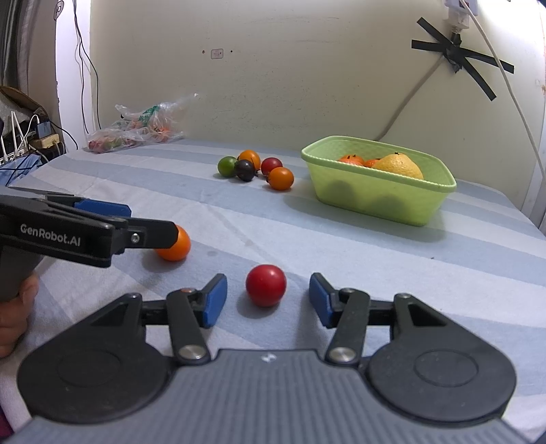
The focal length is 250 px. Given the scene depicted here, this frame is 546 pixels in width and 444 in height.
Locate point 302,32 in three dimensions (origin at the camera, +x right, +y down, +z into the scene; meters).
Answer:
(0.069, -0.373, 0.402)

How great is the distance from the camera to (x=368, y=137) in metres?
0.459

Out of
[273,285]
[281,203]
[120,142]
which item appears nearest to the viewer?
[273,285]

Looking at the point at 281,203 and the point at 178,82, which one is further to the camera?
the point at 178,82

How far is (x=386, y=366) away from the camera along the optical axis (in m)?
0.048

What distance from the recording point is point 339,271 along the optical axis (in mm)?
180

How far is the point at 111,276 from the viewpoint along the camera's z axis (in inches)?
6.74

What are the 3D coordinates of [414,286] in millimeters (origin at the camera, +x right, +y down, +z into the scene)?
(109, 49, 161)

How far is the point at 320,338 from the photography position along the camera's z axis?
0.430 ft

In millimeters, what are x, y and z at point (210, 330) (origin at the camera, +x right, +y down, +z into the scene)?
(-33, 64, 136)

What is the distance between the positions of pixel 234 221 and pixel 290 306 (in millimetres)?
114

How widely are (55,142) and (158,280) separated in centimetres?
81.9

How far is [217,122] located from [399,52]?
0.434 meters

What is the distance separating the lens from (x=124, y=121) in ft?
1.949

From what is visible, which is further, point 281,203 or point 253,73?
point 253,73

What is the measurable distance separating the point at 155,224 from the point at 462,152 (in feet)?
1.754

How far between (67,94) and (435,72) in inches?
41.61

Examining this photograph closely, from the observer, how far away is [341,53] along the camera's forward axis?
0.397 m

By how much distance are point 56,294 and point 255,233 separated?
184 mm

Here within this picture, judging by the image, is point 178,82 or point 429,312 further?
point 178,82

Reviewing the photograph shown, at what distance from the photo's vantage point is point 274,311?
0.491 ft

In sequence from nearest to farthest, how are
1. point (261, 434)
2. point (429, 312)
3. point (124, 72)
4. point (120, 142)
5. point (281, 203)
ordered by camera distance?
point (261, 434), point (429, 312), point (281, 203), point (120, 142), point (124, 72)

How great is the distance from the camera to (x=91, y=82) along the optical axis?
2.156 feet
